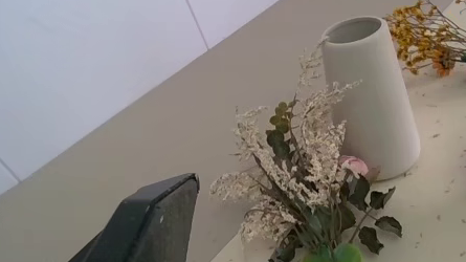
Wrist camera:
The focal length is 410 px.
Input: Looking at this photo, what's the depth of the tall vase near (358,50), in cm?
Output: 32.1
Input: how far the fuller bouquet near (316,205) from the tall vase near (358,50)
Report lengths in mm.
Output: 126
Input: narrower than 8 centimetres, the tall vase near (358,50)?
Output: Yes
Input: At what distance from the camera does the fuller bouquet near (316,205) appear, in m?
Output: 0.326
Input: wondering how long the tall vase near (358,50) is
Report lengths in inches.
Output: 5.8
